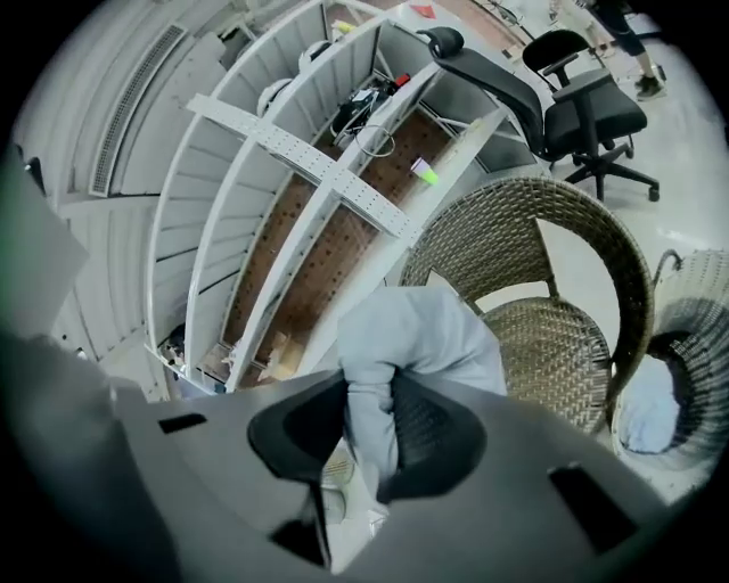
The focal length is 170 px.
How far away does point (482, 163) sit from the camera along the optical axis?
3.752 feet

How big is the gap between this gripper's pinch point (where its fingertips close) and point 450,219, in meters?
0.40

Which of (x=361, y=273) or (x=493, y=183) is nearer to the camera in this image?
(x=493, y=183)

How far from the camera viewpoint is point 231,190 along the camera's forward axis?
622mm

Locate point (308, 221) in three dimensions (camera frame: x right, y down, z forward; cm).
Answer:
(-27.1, -28.8, 69.4)

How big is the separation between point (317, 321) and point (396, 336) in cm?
153.0

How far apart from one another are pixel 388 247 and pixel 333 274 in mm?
745

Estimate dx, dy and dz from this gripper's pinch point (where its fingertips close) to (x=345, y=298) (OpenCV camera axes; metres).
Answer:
(-0.153, 0.018, 0.982)

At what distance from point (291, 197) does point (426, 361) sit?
1.50m

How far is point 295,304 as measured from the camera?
1.55m

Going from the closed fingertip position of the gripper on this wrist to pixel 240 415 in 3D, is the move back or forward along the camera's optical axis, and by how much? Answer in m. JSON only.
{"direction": "back", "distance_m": 0.063}

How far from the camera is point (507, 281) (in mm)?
383

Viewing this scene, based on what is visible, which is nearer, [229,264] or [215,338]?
[229,264]

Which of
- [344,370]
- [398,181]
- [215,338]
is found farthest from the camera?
[215,338]

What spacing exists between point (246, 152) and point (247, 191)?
11.57 inches

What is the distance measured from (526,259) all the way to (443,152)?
1.15 metres

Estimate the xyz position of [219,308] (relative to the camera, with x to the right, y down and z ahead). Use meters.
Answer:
(-1.337, 0.178, 1.225)

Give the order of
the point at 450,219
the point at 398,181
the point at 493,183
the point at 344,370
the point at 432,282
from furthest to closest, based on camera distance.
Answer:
the point at 398,181
the point at 432,282
the point at 450,219
the point at 493,183
the point at 344,370

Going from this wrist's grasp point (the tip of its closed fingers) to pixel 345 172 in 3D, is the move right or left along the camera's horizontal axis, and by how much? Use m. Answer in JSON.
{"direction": "left", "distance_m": 0.099}

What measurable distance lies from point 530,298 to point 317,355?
1071 millimetres

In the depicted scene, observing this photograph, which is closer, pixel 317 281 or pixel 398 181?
pixel 398 181

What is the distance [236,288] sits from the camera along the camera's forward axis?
1.35 m

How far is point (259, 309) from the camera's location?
0.82 metres

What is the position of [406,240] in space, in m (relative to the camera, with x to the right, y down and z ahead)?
(0.164, -0.219, 0.773)

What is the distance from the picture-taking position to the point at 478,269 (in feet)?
1.34

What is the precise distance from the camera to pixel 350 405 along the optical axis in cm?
8.6

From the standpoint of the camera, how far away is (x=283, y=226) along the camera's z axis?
50.47 inches
